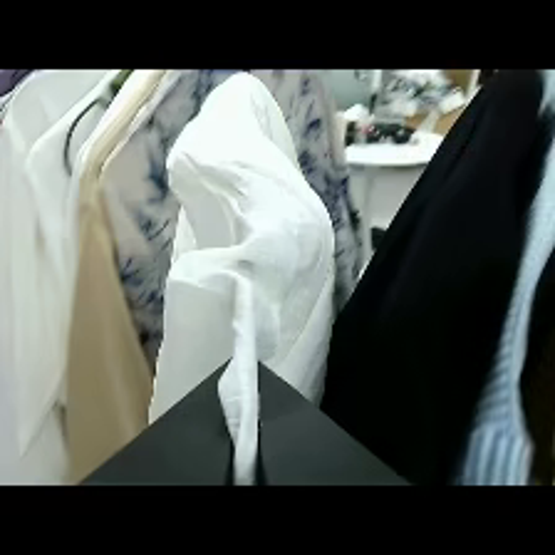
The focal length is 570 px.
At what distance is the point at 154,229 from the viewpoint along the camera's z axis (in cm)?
64.2

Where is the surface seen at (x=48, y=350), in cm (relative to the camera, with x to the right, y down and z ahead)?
(-23.0, 5.1, 68.0)

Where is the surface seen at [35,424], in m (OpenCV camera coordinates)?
(-0.256, 0.147, 0.713)

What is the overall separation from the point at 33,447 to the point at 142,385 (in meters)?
0.20

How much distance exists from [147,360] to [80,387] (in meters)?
0.09

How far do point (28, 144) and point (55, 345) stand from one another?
23.4 centimetres

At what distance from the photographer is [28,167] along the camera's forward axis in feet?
2.07

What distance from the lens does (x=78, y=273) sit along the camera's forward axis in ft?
2.02

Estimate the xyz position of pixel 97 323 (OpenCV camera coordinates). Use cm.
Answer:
(-15.4, 1.7, 61.3)

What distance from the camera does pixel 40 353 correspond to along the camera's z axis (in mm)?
686

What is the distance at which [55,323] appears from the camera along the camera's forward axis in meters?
0.66

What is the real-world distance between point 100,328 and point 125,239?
0.328ft

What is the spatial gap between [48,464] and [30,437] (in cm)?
4.2

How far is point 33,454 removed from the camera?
72.8 cm

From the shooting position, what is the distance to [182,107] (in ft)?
2.24

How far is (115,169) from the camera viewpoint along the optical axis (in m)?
0.60

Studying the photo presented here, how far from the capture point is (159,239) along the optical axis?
2.119ft

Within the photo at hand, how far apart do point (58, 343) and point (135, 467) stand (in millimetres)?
596
